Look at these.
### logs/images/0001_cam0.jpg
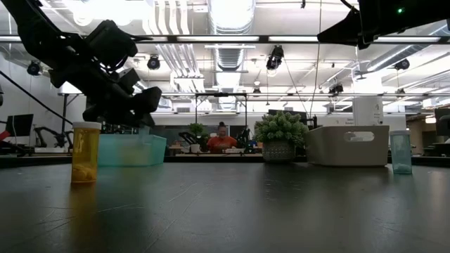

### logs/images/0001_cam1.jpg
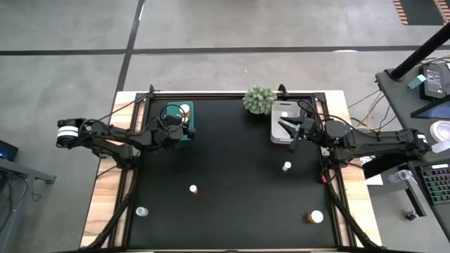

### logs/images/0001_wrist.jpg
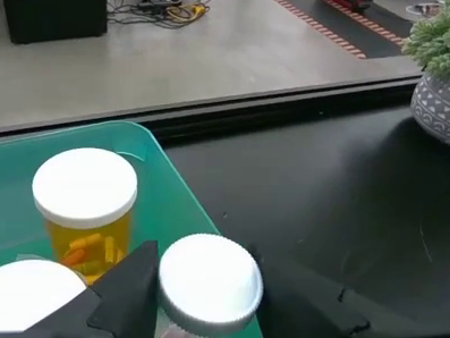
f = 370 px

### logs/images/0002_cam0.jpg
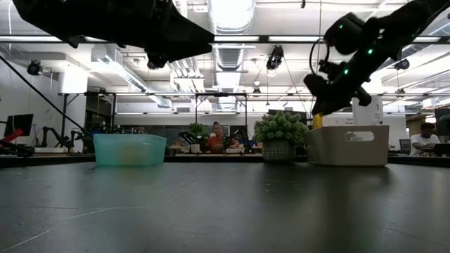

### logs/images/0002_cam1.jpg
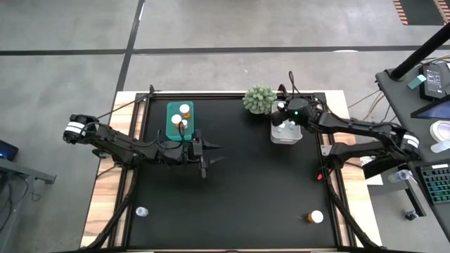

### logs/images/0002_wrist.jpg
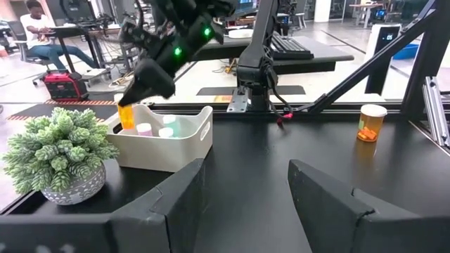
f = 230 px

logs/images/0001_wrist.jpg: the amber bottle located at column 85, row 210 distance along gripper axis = 4.1 centimeters.
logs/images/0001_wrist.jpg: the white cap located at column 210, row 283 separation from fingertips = 2.1 centimeters.
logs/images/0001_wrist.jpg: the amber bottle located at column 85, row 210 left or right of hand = Left.
